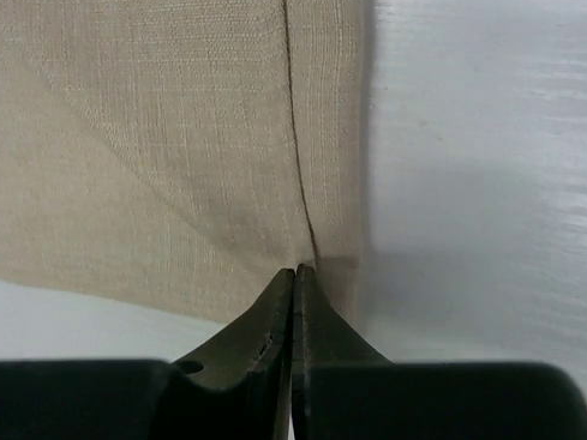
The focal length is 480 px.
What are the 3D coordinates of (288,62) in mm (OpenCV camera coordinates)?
(-1, -45, 135)

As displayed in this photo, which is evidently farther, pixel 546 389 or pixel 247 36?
pixel 247 36

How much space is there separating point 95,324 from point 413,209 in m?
0.146

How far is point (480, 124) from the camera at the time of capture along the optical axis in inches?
4.93

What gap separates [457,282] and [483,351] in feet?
0.086

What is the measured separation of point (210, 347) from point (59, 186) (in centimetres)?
12.6

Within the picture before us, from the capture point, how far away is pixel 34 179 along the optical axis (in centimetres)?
18.5

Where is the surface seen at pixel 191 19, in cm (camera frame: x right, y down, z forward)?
(-3.0, -5.9, 14.0)

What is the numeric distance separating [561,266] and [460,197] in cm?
3.5

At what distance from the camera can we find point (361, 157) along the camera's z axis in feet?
0.459

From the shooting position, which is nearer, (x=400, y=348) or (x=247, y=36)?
(x=247, y=36)

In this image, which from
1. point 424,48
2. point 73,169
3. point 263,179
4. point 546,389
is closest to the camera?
point 546,389

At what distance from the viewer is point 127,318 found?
19.7 cm

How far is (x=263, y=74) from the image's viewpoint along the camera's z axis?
0.451 ft

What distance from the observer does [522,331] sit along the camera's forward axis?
0.469ft

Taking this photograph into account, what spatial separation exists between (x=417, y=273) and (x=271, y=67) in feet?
0.251

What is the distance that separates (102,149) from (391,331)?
12.0 centimetres

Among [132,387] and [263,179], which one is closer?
[132,387]

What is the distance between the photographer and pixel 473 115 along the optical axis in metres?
0.125

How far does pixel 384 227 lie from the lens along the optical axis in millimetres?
146

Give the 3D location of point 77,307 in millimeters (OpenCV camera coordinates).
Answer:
(-93, 38, 206)

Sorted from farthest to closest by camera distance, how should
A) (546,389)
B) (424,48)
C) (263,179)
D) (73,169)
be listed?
(73,169)
(263,179)
(424,48)
(546,389)

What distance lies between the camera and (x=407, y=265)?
148mm
